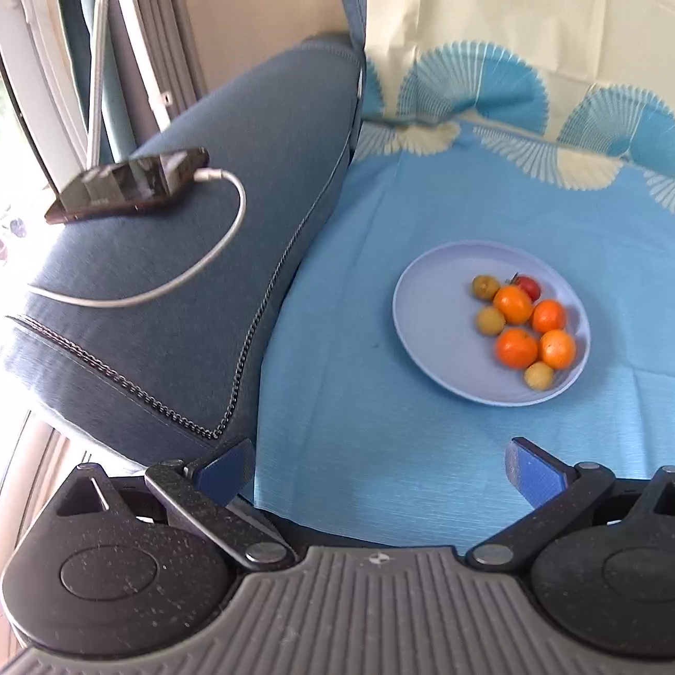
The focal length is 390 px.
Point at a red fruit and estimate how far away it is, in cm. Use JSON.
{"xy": [532, 289], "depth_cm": 37.5}
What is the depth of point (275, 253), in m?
0.365
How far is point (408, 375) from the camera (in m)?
0.344
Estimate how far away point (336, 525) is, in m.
0.273
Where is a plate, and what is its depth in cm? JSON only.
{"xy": [434, 303], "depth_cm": 38.1}
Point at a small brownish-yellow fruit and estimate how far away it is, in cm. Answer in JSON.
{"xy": [489, 320], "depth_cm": 35.8}
